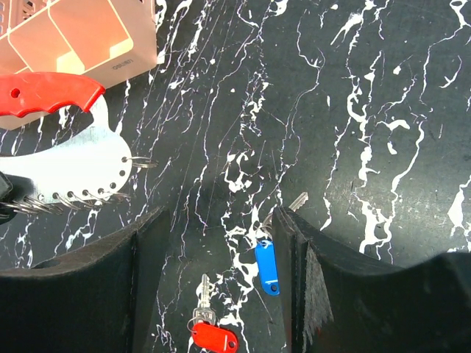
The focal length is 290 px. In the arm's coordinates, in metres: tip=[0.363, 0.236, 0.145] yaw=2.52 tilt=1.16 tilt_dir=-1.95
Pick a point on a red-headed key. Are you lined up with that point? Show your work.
Red-headed key: pixel (214, 337)
Going straight down, the gripper lands at: (290, 225)
Error right in the image ≈ -0.077 m
Error up in the image ≈ -0.103 m
Image right, in the arm's axes = (cos(yaw), sin(yaw)) = (cos(2.52), sin(2.52)) = (-0.813, 0.582)
Image up, in the arm's axes = (-sin(yaw), cos(yaw)) = (-0.582, -0.813)
Move = error right · image right + error up · image up = -0.077 · (-0.813, 0.582) + (-0.103) · (-0.582, -0.813) = (0.123, 0.039) m
New position = tip + move = (0.363, 0.236) + (0.123, 0.039) = (0.486, 0.275) m
Distance to move = √(0.123² + 0.039²) = 0.129 m
Lined up (within 0.02 m)? 0.129 ≥ 0.02, so no
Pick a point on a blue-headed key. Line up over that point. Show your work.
Blue-headed key: pixel (266, 267)
Going straight down, the gripper lands at: (290, 225)
Error right in the image ≈ -0.023 m
Error up in the image ≈ -0.037 m
Image right, in the arm's axes = (cos(yaw), sin(yaw)) = (cos(2.52), sin(2.52)) = (-0.813, 0.582)
Image up, in the arm's axes = (-sin(yaw), cos(yaw)) = (-0.582, -0.813)
Move = error right · image right + error up · image up = -0.023 · (-0.813, 0.582) + (-0.037) · (-0.582, -0.813) = (0.040, 0.017) m
New position = tip + move = (0.363, 0.236) + (0.040, 0.017) = (0.403, 0.253) m
Distance to move = √(0.040² + 0.017²) = 0.043 m
Lined up already (within 0.02 m)? 0.043 ≥ 0.02, so no
